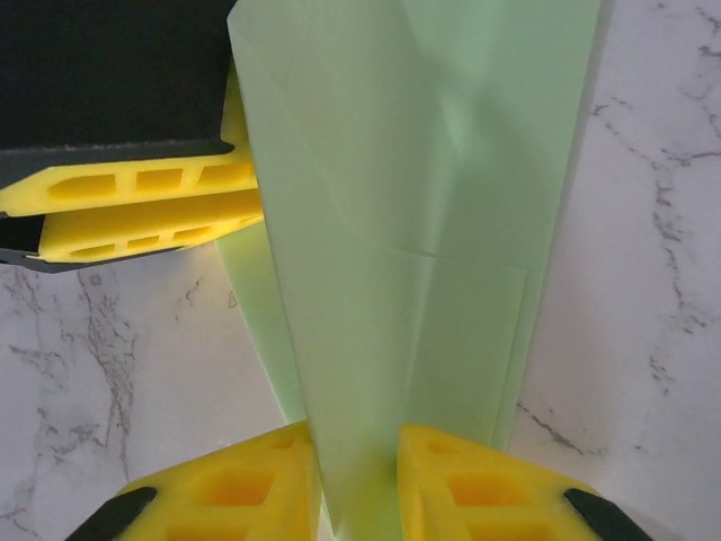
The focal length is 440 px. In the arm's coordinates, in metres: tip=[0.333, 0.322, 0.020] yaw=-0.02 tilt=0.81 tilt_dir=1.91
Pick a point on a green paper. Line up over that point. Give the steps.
Green paper: at (411, 123)
Where the gripper would land: (363, 445)
Offset right in the picture ≈ 0.014 m
Offset up in the picture ≈ 0.072 m
Picture right, in the arm's axes = (cos(yaw), sin(yaw)) = (cos(-0.02), sin(-0.02)) = (1.000, -0.020)
Picture up, in the arm's axes = (-sin(yaw), cos(yaw)) = (0.020, 1.000)
Move = offset right × picture right + offset up × picture up = 0.014 × (1.000, -0.020) + 0.072 × (0.020, 1.000) = (0.015, 0.072) m
Goal = tip + move = (0.333, 0.322) + (0.015, 0.072) = (0.348, 0.394) m
Length of the move = √(0.015² + 0.072²) = 0.074 m
Lined up before moving (within 0.02 m)? 0.074 ≥ 0.02, so no
